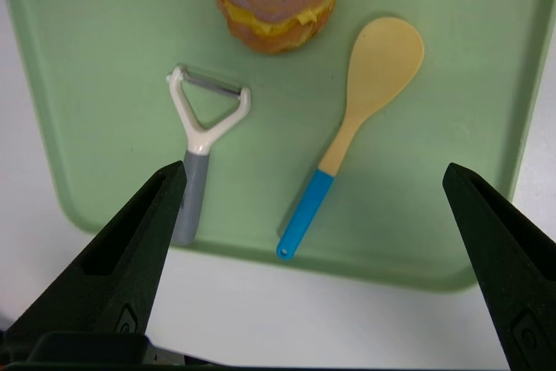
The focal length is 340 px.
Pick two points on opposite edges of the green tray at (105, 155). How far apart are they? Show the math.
True size ≈ 39.1 cm
Edges: (44, 145), (524, 145)
Size in pixels = 524 − 44 = 480 px
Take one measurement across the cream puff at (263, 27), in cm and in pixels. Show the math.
True size ≈ 5.8 cm
Edges: (228, 27), (324, 27)
Size in pixels = 324 − 228 = 96 px
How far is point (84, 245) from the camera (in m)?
0.360
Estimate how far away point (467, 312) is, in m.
0.252
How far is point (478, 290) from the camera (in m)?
0.244
